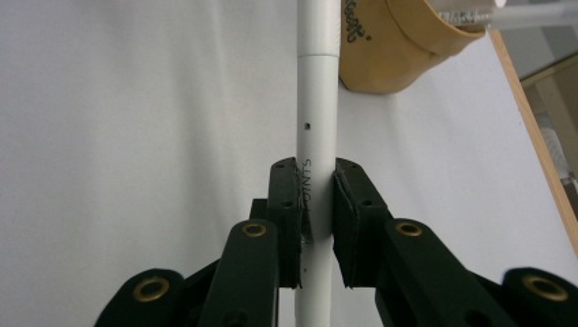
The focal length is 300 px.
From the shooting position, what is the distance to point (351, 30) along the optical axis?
193 millimetres

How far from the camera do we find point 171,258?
0.131m

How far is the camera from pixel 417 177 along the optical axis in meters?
0.226

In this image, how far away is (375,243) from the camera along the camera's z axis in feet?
0.240

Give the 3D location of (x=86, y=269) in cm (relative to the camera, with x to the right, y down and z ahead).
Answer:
(-8.0, 4.2, 11.6)

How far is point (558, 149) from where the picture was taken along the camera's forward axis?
1502 mm

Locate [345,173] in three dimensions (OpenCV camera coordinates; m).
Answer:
(0.017, 0.003, 0.089)

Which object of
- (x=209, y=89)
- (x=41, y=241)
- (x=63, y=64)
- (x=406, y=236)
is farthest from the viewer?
(x=209, y=89)

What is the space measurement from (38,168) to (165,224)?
54mm

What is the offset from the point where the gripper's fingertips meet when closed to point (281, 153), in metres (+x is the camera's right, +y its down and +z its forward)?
(-0.013, -0.012, 0.063)

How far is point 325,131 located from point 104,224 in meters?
0.102

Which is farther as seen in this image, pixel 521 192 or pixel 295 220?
pixel 521 192

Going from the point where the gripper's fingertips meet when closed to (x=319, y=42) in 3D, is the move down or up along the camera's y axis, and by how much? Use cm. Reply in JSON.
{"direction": "up", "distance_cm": 3.9}

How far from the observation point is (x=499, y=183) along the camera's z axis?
0.915 feet

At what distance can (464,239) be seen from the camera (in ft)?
0.755

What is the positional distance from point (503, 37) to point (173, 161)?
5.011ft

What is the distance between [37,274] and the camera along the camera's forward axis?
0.109 meters

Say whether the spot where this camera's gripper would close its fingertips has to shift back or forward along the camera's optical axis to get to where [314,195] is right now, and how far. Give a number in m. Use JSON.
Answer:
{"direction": "back", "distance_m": 0.025}

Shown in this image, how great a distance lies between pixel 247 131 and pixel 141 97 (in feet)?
0.186

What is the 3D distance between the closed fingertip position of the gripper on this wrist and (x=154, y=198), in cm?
7.5

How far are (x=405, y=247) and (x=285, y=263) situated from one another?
0.029 metres

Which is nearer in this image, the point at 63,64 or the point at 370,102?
the point at 63,64

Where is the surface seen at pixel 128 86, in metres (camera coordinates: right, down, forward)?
(-0.079, -0.038, 0.146)

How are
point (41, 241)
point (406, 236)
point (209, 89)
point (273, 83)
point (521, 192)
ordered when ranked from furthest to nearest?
point (521, 192)
point (273, 83)
point (209, 89)
point (41, 241)
point (406, 236)

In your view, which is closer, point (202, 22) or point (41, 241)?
point (41, 241)

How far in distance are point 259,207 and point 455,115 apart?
10.33 inches

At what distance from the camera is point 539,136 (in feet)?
1.307
